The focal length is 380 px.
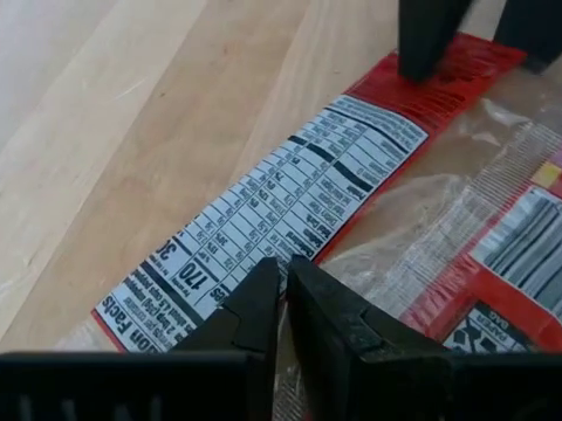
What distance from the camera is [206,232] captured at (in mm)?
106

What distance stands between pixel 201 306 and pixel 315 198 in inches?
1.70

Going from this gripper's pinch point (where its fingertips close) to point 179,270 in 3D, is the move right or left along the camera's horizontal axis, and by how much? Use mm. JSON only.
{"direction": "left", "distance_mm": 29}

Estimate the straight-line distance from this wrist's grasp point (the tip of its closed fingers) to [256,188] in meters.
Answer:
0.028

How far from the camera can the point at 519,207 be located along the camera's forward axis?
104 millimetres

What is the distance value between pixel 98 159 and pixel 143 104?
0.027 m

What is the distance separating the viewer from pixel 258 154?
12.6 cm

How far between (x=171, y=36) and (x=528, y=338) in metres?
0.155

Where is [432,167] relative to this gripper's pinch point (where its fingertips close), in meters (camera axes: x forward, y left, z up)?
(0.001, -0.042, 0.032)

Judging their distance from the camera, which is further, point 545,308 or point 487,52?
point 487,52

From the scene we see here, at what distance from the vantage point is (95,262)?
111 mm

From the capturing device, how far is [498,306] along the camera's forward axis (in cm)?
9.3

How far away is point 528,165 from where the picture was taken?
0.110 m

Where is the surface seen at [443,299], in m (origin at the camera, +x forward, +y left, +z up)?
(0.094, -0.039, -0.022)

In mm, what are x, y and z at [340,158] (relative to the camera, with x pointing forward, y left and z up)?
(113, -17, 15)

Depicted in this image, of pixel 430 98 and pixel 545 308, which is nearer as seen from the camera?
pixel 545 308

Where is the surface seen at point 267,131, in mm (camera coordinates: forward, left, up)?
(130, 5, 27)

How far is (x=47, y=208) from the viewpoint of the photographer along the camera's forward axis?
120 millimetres

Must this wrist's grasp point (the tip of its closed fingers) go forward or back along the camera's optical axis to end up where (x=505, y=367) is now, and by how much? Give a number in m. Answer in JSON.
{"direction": "back", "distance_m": 0.074}

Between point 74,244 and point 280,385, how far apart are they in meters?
0.075

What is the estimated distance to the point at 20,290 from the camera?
108 millimetres

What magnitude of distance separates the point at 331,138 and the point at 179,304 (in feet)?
0.214

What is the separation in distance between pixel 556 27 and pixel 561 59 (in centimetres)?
1.5

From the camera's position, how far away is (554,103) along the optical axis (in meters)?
0.119

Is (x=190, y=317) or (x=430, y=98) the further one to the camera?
(x=430, y=98)
